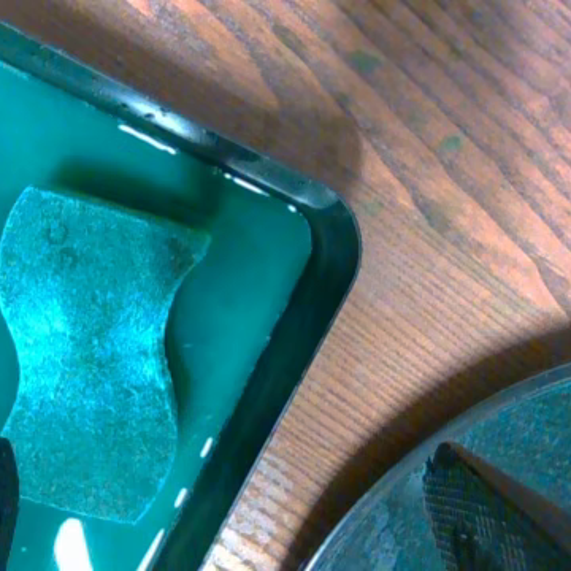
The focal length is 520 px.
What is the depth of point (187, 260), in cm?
18.0
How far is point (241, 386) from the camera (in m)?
0.215
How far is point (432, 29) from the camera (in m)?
0.203
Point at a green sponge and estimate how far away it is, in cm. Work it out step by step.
Position in the image: (97, 260)
Edge pixels: (61, 508), (110, 204)
Span in pixels = √((110 - 61)² + (508 - 204)²) = 308 px
Real span ≈ 11.4 cm
Depth = focal length × real span / span in pixels = 520 × 11.4 / 308 = 19.2 cm
